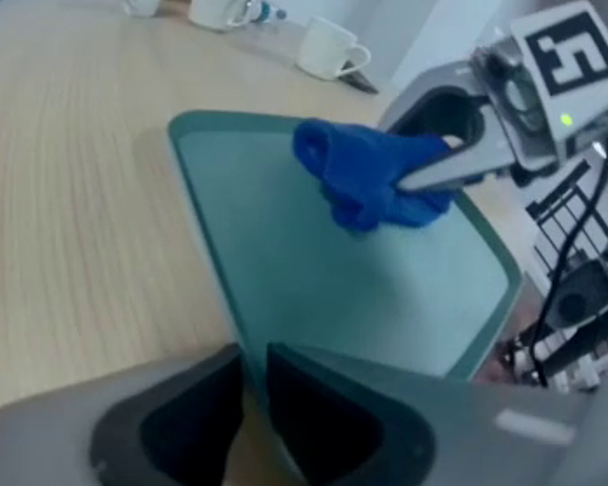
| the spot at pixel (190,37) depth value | 300 mm |
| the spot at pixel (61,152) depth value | 108 mm |
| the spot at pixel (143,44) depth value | 231 mm |
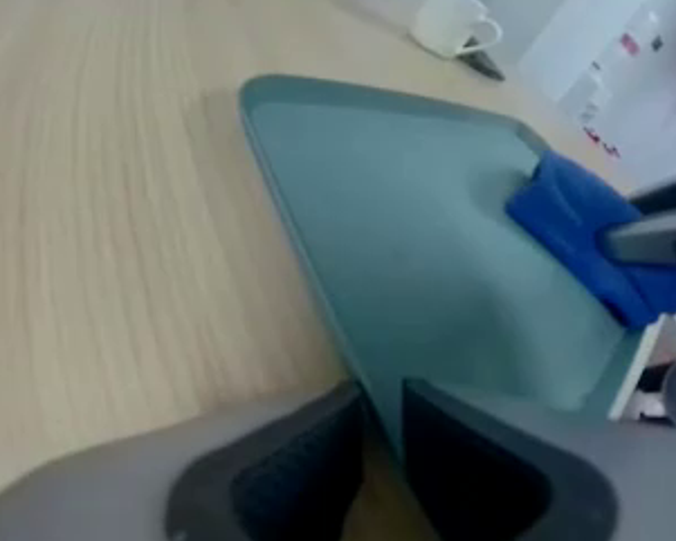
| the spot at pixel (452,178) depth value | 214 mm |
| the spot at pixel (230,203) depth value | 136 mm |
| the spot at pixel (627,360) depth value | 175 mm |
